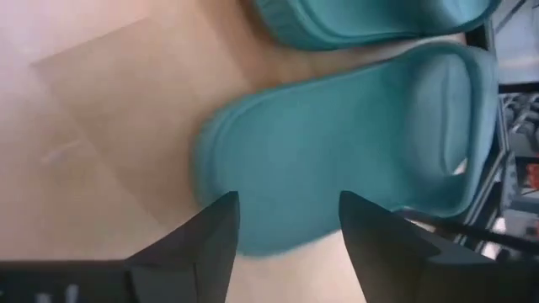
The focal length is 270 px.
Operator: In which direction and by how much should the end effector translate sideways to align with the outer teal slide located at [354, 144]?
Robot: It's 4.3 centimeters right.
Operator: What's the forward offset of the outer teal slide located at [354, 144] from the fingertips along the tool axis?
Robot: It's 6.6 centimeters.
